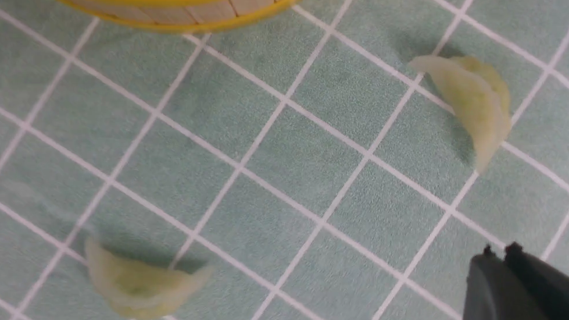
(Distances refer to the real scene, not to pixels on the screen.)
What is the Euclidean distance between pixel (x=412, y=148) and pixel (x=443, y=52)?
5 centimetres
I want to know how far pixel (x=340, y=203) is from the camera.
25 centimetres
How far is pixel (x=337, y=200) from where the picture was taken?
25 centimetres
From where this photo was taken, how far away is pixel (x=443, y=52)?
25 centimetres
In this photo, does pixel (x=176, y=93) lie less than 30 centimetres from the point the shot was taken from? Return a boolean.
true
